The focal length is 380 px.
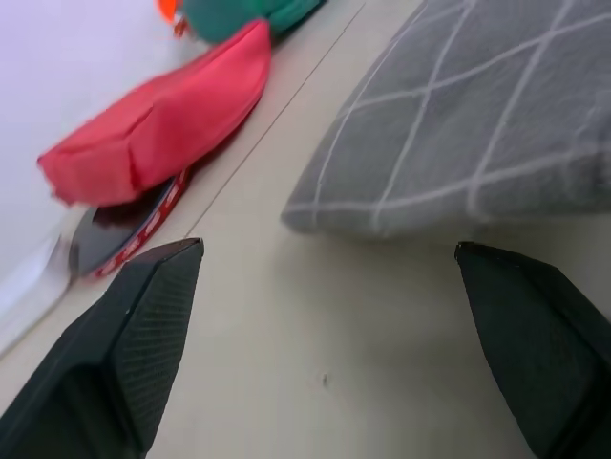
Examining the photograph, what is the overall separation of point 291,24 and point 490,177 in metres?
0.359

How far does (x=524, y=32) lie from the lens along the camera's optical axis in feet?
0.269

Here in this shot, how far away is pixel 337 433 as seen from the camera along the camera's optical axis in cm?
9.7

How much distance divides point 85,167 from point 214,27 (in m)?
0.190

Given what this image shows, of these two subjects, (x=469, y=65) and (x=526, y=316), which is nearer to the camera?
(x=526, y=316)

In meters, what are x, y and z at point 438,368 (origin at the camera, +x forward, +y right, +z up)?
(0.091, 0.034, -0.034)

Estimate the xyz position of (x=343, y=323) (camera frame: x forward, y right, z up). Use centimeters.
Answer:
(11.8, 1.3, -3.0)

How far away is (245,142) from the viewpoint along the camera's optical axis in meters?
0.273

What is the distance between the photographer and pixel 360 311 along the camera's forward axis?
0.117 meters

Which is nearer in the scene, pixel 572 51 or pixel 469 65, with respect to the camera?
pixel 572 51

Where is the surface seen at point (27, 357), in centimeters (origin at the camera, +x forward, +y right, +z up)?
(27.6, -20.4, -9.5)

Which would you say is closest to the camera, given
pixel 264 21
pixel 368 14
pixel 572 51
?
pixel 572 51

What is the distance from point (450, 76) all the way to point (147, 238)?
0.770 feet

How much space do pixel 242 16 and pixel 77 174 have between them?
8.27 inches

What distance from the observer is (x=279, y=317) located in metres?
0.137

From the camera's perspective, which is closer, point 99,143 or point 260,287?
point 260,287

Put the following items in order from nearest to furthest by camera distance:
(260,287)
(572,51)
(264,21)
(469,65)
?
(572,51)
(469,65)
(260,287)
(264,21)

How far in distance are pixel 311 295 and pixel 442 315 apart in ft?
0.159

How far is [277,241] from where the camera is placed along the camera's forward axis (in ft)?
0.555

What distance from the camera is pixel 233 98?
288 millimetres

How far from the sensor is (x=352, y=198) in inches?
4.42

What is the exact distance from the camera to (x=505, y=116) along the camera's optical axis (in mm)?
76

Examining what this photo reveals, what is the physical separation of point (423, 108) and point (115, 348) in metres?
0.094
